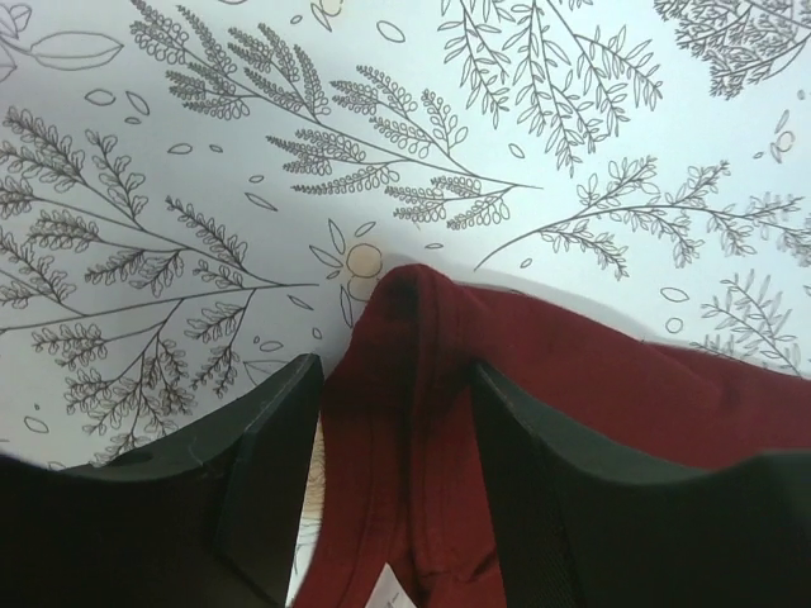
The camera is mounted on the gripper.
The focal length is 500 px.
Nearest to the fingers out of the white label at (x=393, y=589) and the maroon t-shirt at (x=407, y=499)? maroon t-shirt
